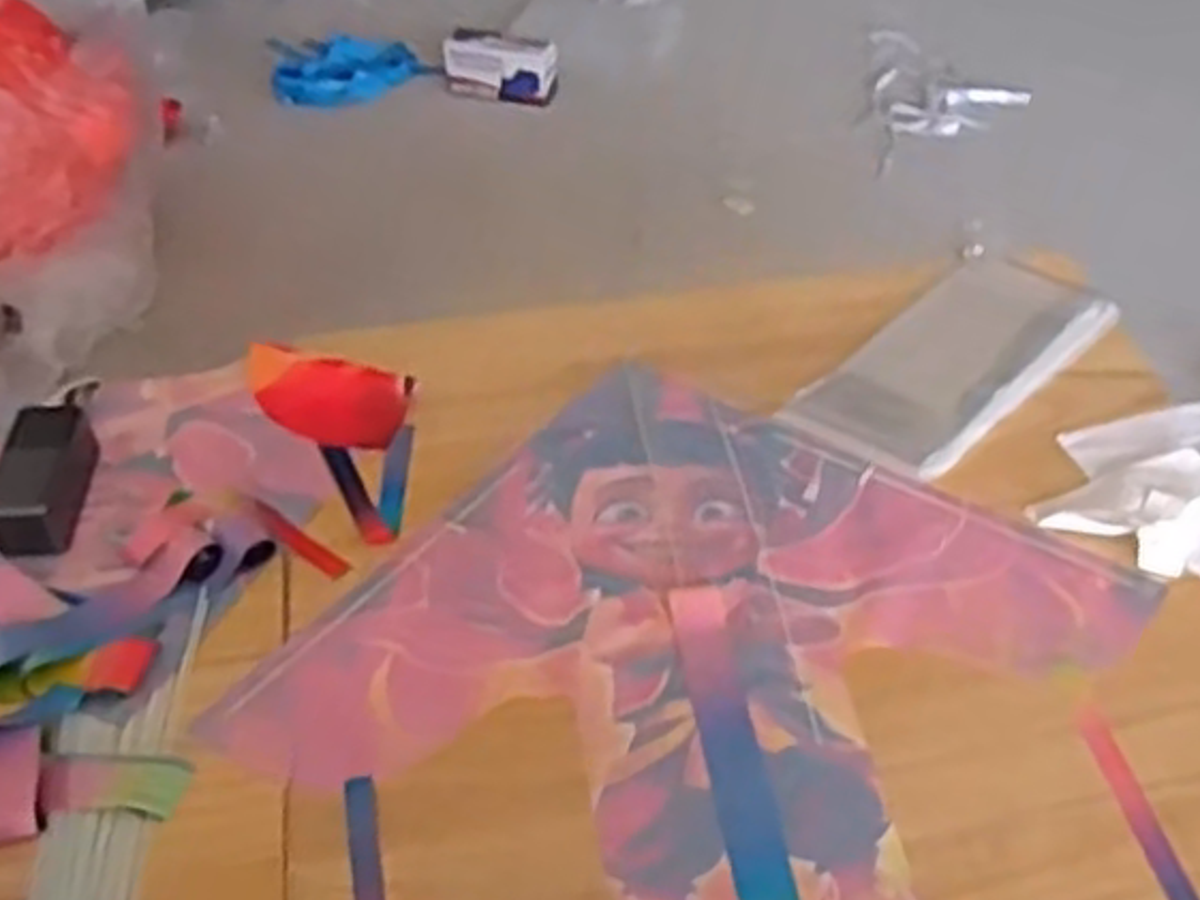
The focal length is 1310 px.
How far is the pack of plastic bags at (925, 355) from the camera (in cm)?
119.3
